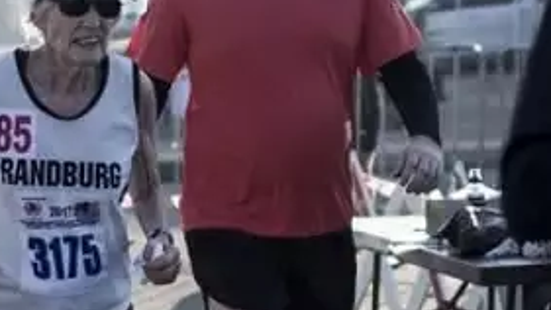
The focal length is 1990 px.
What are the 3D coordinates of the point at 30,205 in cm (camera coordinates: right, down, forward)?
(-59, 12, 478)

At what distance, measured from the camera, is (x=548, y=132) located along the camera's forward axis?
2439mm

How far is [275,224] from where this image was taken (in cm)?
521

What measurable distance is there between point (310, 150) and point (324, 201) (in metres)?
0.15

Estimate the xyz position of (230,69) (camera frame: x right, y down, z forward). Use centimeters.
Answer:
(-12, -22, 520)

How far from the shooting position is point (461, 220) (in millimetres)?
6703

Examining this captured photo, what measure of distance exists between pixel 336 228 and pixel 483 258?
1.29m

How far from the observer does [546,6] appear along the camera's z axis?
101 inches

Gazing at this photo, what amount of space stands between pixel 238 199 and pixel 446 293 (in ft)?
13.3

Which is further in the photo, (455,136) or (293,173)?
(455,136)

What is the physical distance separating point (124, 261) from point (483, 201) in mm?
2441

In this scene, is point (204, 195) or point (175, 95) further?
point (175, 95)

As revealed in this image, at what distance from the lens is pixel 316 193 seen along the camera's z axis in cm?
524

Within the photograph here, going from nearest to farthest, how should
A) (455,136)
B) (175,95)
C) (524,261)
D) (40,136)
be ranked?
(40,136)
(524,261)
(175,95)
(455,136)

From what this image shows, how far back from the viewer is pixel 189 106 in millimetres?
5405

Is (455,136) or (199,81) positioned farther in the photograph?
(455,136)

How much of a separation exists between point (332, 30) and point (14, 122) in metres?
0.92

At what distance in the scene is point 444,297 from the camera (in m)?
8.79

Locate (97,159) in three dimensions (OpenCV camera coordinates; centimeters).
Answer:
(-43, 1, 484)

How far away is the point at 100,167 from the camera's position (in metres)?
4.85

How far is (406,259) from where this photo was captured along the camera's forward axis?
6.91 metres

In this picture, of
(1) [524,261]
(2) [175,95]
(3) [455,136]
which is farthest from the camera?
(3) [455,136]

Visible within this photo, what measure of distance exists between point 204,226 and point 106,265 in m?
0.52
